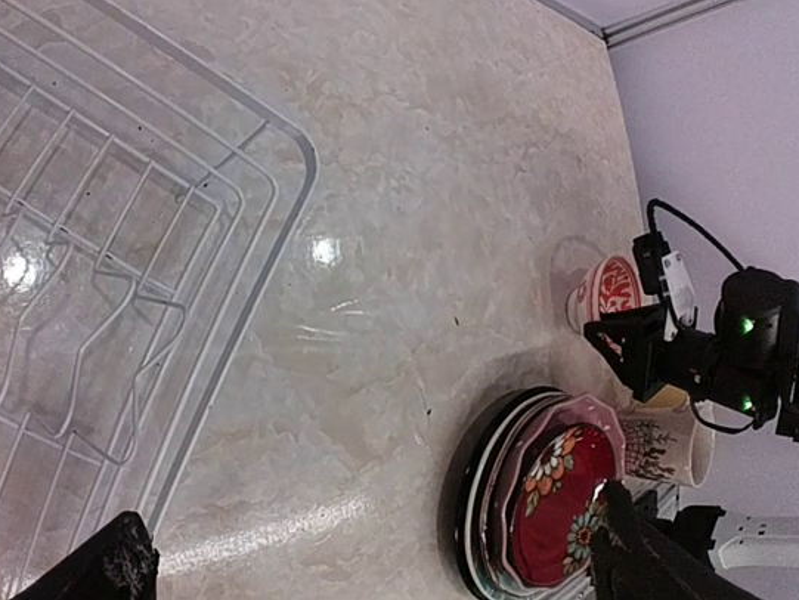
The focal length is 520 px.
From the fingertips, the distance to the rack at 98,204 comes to 27.2cm.
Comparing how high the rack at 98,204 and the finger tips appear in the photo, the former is higher.
